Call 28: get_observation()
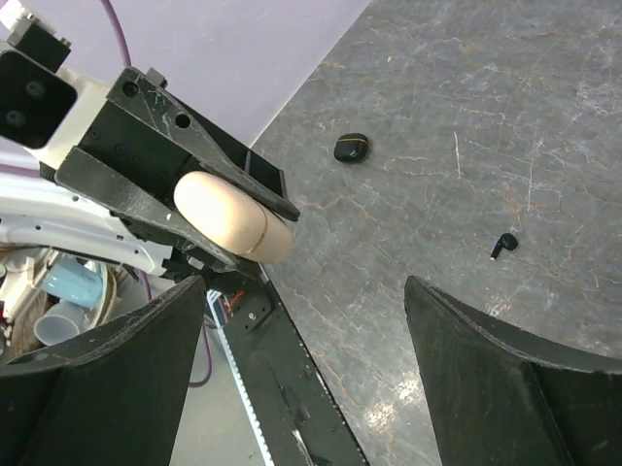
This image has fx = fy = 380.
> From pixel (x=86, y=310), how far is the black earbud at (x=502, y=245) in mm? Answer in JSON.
{"value_mm": 841}
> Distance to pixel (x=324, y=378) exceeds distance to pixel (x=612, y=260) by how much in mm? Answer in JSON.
{"value_mm": 139}
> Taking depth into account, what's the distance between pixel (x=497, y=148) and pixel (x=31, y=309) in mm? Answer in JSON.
{"value_mm": 1406}
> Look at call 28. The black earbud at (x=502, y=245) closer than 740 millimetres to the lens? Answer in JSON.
{"value": true}
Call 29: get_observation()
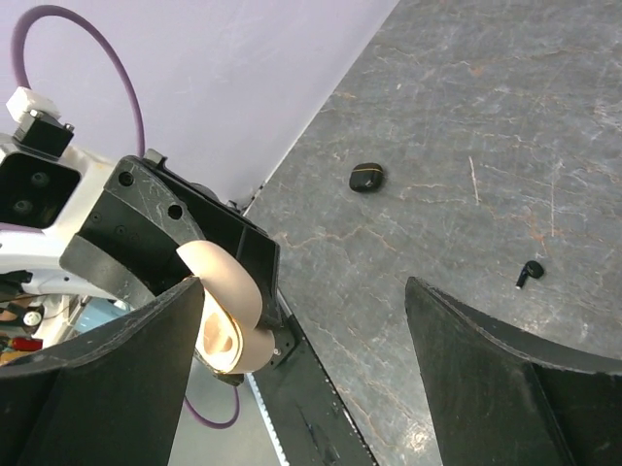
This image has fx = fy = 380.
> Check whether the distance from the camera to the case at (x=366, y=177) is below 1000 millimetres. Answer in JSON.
{"value": true}
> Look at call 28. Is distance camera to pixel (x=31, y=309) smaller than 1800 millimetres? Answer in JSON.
{"value": true}
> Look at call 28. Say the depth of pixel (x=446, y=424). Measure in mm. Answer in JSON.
{"value_mm": 106}
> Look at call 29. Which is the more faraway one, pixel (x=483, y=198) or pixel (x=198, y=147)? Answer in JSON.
{"value": "pixel (x=198, y=147)"}
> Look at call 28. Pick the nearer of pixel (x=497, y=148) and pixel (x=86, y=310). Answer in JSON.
{"value": "pixel (x=497, y=148)"}
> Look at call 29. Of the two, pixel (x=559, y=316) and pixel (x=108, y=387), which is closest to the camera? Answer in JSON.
{"value": "pixel (x=108, y=387)"}
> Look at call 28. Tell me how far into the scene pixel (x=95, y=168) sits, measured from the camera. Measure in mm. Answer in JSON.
{"value_mm": 194}
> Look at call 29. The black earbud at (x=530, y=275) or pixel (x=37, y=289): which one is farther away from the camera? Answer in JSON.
{"value": "pixel (x=37, y=289)"}
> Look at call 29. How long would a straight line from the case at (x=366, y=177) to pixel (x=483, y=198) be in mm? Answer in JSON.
{"value_mm": 168}
